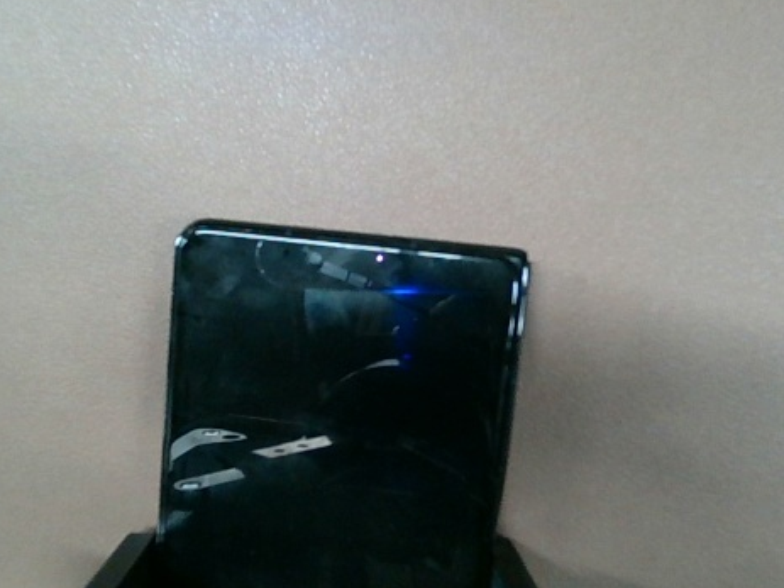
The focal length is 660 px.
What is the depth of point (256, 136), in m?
0.139
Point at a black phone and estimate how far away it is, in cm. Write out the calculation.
Pixel: (342, 363)
Edge pixels: (163, 471), (498, 501)
Span in the image = sqrt((498 - 163)^2 + (501 - 471)^2) = 336 px
Actual span: about 7.0 cm
Distance from the camera = focal length * actual span / span in the image = 660 * 7.0 / 336 = 13.8 cm
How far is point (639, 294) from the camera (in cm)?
13.7
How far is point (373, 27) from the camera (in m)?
0.134
